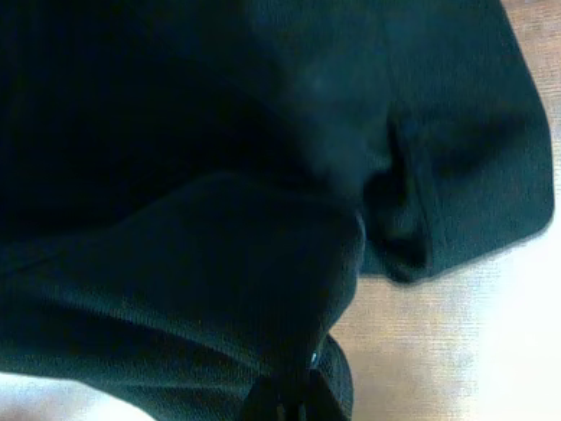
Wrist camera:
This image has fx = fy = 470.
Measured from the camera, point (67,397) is 37.0cm away.
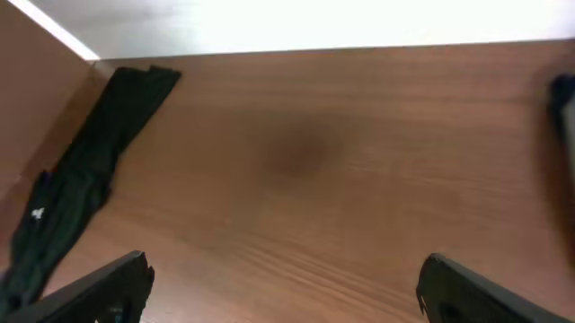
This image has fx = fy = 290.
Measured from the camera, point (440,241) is 35.1cm away.
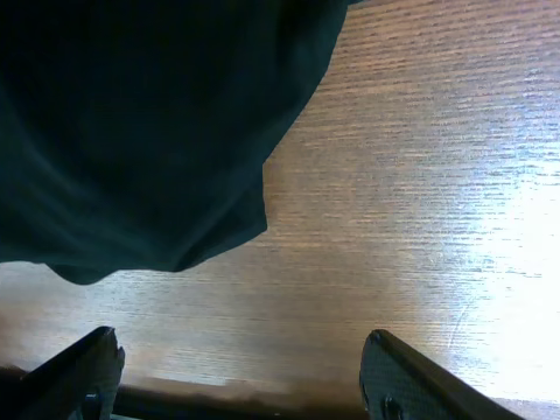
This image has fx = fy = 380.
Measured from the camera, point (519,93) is 15.2cm away.
